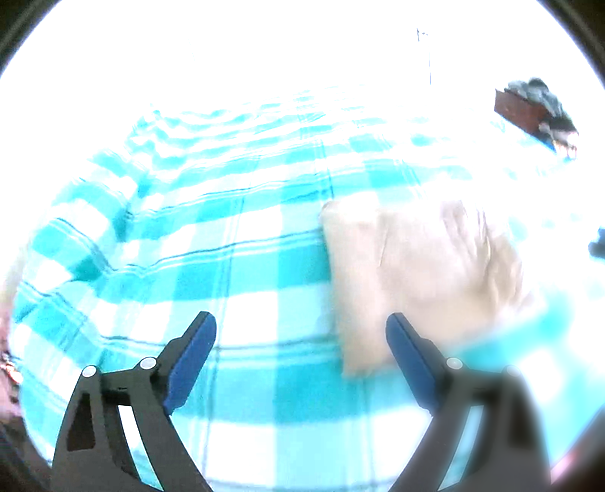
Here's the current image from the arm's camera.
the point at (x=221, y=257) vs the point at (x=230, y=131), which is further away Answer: The point at (x=230, y=131)
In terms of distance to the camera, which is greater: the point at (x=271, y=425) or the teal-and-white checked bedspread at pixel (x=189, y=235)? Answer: The teal-and-white checked bedspread at pixel (x=189, y=235)
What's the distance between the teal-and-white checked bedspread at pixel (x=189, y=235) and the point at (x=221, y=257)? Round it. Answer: 10 centimeters
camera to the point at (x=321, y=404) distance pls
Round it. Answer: 19 centimeters
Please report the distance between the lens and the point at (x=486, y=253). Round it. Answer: 24 centimeters
